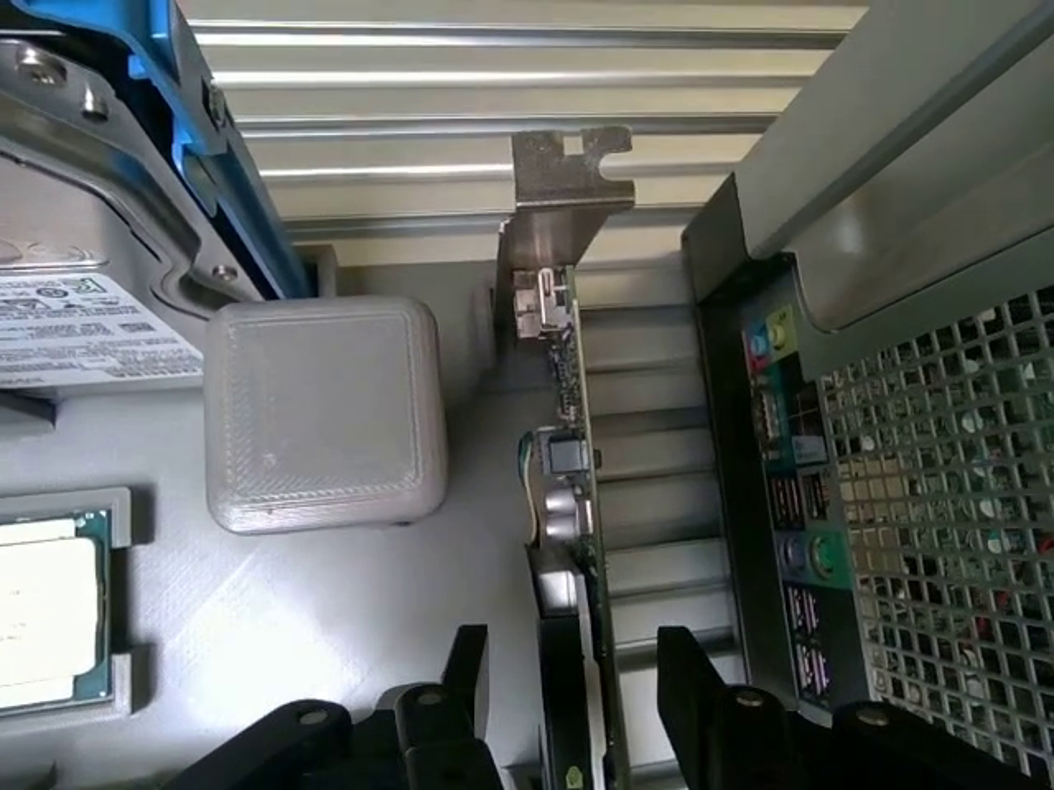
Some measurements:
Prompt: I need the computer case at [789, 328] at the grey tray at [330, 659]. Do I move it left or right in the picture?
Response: left

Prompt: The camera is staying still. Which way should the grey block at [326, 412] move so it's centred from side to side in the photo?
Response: right

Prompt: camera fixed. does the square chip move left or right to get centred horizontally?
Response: right

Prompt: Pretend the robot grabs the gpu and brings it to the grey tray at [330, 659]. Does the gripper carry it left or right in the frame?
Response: left

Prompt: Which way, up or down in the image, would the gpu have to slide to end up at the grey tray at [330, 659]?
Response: down

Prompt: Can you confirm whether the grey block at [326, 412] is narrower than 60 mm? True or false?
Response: true

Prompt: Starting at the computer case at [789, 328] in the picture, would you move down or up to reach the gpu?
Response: down

